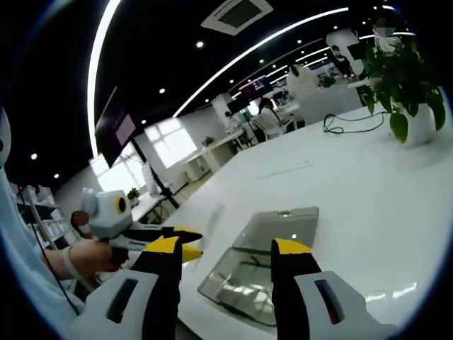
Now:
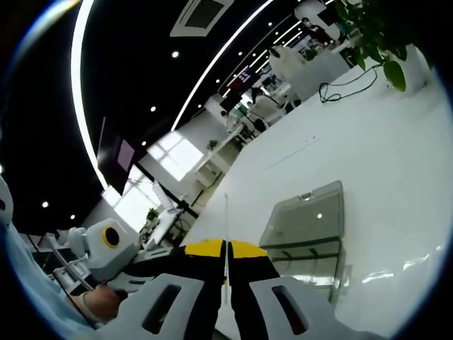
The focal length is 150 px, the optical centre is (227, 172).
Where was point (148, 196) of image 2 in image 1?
[134, 175]
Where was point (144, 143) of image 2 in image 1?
[143, 122]
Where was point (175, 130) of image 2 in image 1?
[177, 118]
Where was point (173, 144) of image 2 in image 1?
[170, 130]
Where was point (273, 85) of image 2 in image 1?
[283, 100]
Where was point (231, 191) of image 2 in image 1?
[215, 191]
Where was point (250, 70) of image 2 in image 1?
[265, 80]
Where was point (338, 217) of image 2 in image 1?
[308, 239]
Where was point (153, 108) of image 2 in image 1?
[162, 90]
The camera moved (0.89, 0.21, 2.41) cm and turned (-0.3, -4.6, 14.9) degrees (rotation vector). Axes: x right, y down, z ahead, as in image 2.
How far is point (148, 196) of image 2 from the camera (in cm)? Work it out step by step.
Same point in image 1: (134, 175)
Lens distortion: too large to triangulate
Depth: about 434.5 cm
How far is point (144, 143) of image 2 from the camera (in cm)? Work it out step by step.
Same point in image 1: (143, 122)
Lens distortion: too large to triangulate
Depth: about 471.0 cm
